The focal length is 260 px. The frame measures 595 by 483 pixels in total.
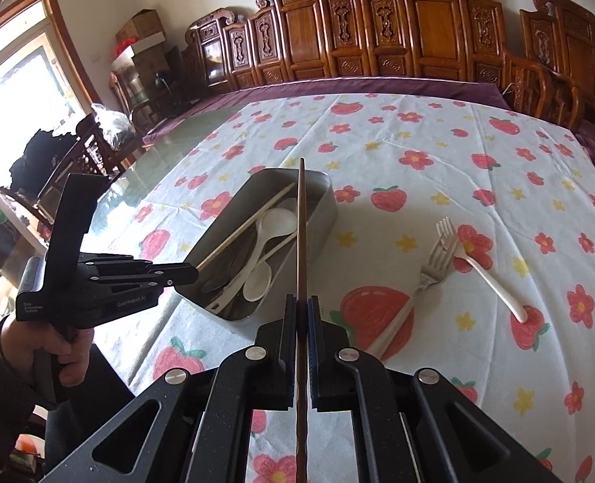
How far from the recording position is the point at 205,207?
42.9cm

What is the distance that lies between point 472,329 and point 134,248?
1.762 feet

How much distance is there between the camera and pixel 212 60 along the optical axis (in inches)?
55.47

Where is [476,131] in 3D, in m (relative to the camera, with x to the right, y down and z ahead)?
(0.358, -0.221, 0.384)

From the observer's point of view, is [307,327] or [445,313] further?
[445,313]

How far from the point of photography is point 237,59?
1329mm

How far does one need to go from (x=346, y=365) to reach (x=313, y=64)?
58.24 inches

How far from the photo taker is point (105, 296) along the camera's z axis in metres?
0.133

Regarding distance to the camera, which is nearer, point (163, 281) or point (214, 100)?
point (163, 281)

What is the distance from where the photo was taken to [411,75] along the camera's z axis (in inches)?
37.64

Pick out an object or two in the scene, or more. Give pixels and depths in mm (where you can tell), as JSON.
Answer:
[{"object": "metal fork", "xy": [424, 280], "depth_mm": 241}, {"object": "white plastic fork", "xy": [494, 289], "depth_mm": 205}, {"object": "dark brown chopstick", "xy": [301, 251]}]

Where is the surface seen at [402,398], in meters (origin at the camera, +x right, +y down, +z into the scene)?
(0.032, 0.049, 0.064)

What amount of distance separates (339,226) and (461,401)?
277mm

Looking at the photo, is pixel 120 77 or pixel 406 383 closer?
pixel 406 383

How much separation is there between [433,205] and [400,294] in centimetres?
13.9

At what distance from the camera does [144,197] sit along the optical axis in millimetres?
549

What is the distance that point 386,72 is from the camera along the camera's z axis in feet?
3.299

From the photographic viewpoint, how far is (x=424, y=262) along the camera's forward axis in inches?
10.03
